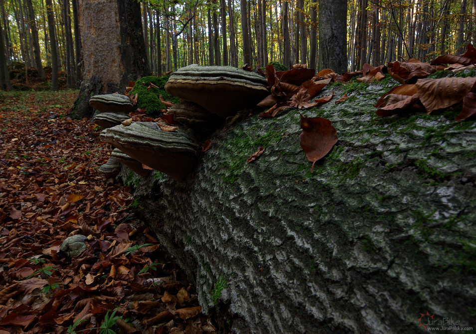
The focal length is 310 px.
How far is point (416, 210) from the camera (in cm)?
32.5
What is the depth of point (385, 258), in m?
0.319
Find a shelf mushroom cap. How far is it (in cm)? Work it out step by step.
Pixel: (218, 88)
Edges: (167, 83), (268, 93)
Span in pixels = sqrt((268 - 167)^2 + (93 - 83)^2) = 101 px
Actual span ≈ 19.2 cm
Depth = focal length * actual span / span in pixels = 310 * 19.2 / 101 = 58.9 cm
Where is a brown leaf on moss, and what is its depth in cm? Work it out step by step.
Pixel: (317, 138)
Edges: (311, 172), (317, 117)
Span in pixels = sqrt((317 - 311)^2 + (172 - 117)^2) = 55 px
Actual span ≈ 8.1 cm
Depth = focal length * actual span / span in pixels = 310 * 8.1 / 55 = 45.7 cm
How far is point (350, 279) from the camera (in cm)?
33.2
